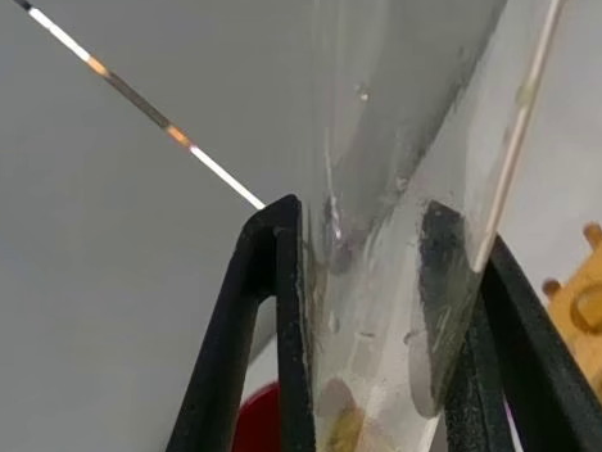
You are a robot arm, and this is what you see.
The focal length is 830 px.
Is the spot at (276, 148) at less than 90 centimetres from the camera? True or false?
True.
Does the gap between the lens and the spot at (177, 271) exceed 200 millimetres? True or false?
True.
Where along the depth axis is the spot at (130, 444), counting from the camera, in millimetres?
520 millimetres.
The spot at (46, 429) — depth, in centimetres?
47.9 centimetres.
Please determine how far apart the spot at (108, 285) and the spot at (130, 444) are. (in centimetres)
12.3 centimetres.
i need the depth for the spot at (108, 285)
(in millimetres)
458 millimetres.
